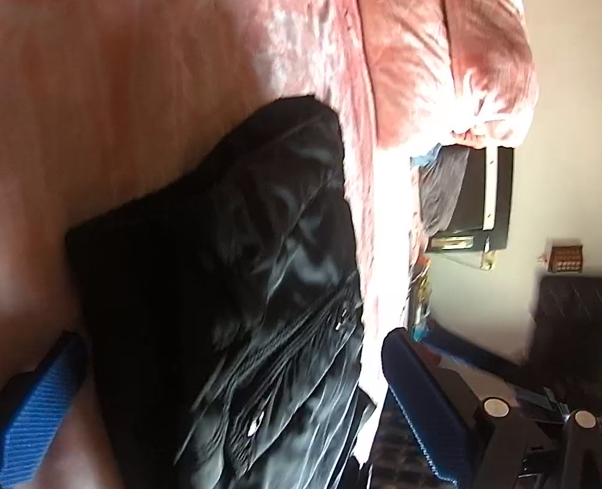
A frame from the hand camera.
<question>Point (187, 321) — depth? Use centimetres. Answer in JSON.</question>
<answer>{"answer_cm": 8.9}</answer>
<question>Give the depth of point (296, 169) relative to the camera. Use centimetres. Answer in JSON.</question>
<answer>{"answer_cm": 14.6}</answer>
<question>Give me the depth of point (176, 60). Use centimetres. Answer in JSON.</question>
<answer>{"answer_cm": 13.3}</answer>
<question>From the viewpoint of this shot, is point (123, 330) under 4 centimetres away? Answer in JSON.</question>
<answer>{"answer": false}</answer>
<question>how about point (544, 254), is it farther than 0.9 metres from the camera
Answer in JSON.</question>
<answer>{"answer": true}</answer>
